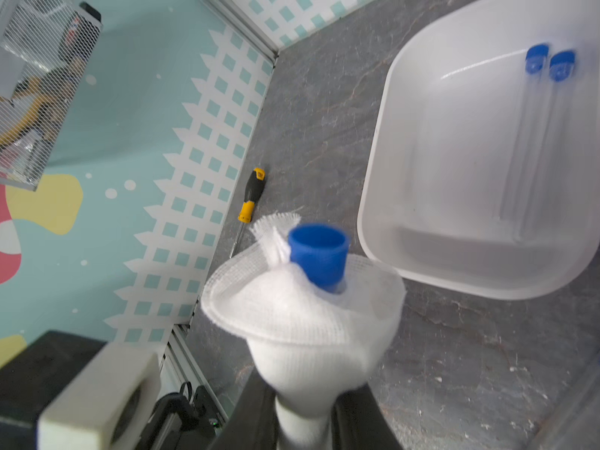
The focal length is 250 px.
Prompt: which is nearer, the point at (12,234) or the point at (452,68)
Response: the point at (452,68)

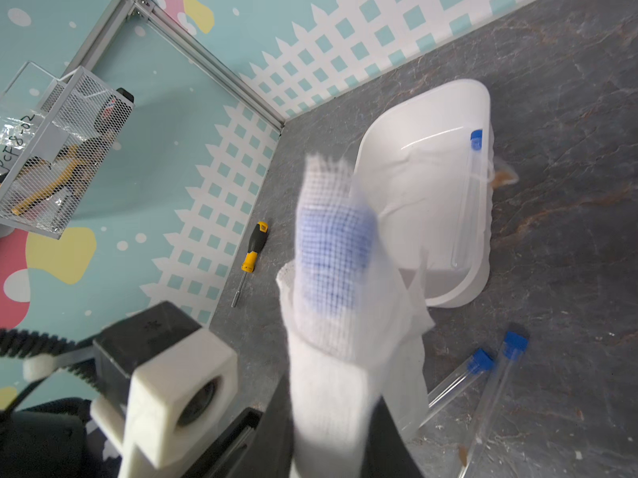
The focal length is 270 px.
Prompt: which is nearer, the point at (566,390) or the point at (31,119)
Response: the point at (566,390)

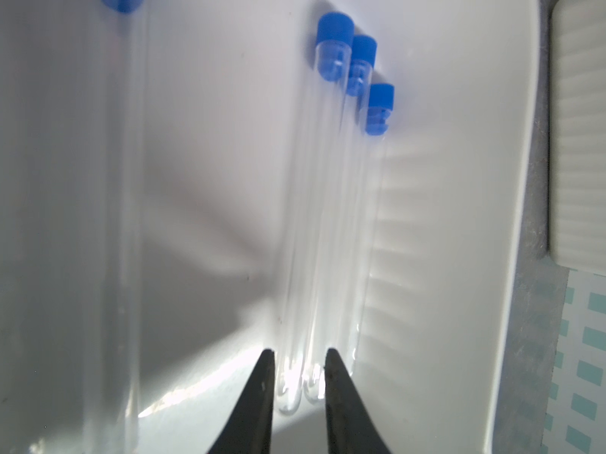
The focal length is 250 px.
Prompt: which is nearer, the point at (413,203) or the point at (251,420)
Response: the point at (251,420)

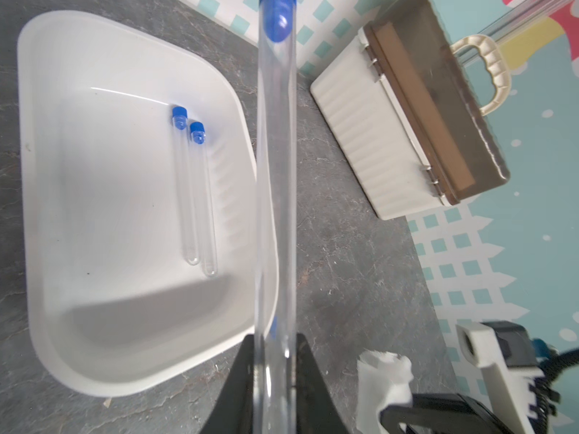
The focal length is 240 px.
Prompt: which is nearer, the point at (441,266) or the point at (529,155)
Response: the point at (529,155)

